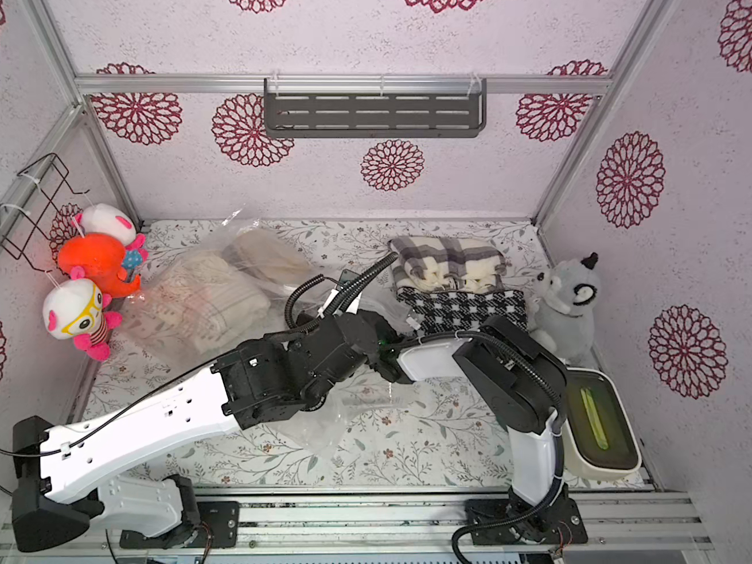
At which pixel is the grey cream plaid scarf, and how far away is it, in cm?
(460, 264), 105.9 cm
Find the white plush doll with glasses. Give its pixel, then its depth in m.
(72, 309), 0.811 m
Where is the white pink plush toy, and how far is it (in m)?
(107, 218), 0.958 m
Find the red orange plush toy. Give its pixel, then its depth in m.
(101, 257), 0.890 m
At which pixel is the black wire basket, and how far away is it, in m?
(39, 195), 0.806 m
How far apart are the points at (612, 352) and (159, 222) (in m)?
1.22
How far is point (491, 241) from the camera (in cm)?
119.3
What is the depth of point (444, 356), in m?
0.62
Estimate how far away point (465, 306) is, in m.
0.99
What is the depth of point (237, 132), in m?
1.06
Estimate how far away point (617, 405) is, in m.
0.82
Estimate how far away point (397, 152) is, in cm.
111.7
